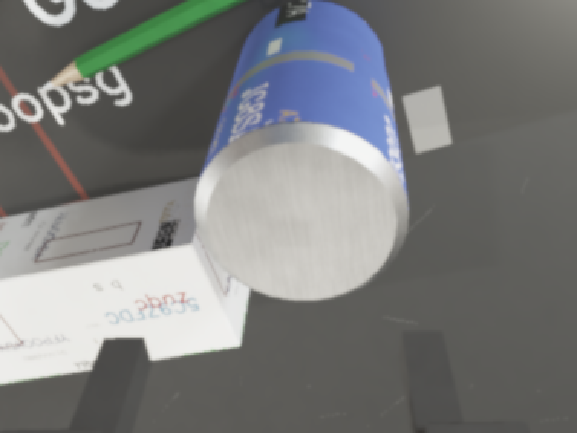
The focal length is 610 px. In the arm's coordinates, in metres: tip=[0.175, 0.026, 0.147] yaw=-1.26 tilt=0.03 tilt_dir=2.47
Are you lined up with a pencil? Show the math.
Pencil: pixel (204, 6)
Where the gripper would land: (286, 234)
Error right in the image ≈ -0.040 m
Error up in the image ≈ 0.034 m
Image right, in the arm's axes = (cos(yaw), sin(yaw)) = (cos(-1.26), sin(-1.26)) = (0.306, -0.952)
Image up, in the arm's axes = (-sin(yaw), cos(yaw)) = (0.952, 0.306)
Move = error right × image right + error up × image up = -0.040 × (0.306, -0.952) + 0.034 × (0.952, 0.306) = (0.020, 0.048) m
Goal = tip + move = (0.175, 0.026) + (0.020, 0.048) = (0.195, 0.074) m
Distance to move = √(0.020² + 0.048²) = 0.052 m
Lined up (within 0.02 m)? 0.052 ≥ 0.02, so no
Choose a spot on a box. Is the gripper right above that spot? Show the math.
Box: pixel (80, 286)
Where the gripper would land: (286, 234)
Error right in the image ≈ -0.105 m
Error up in the image ≈ -0.074 m
Image right, in the arm's axes = (cos(yaw), sin(yaw)) = (cos(-1.26), sin(-1.26)) = (0.306, -0.952)
Image up, in the arm's axes = (-sin(yaw), cos(yaw)) = (0.952, 0.306)
Move = error right × image right + error up × image up = -0.105 × (0.306, -0.952) + (-0.074) × (0.952, 0.306) = (-0.103, 0.077) m
Goal = tip + move = (0.175, 0.026) + (-0.103, 0.077) = (0.072, 0.103) m
Distance to move = √((-0.103)² + 0.077²) = 0.129 m
Lined up (within 0.02 m)? 0.129 ≥ 0.02, so no
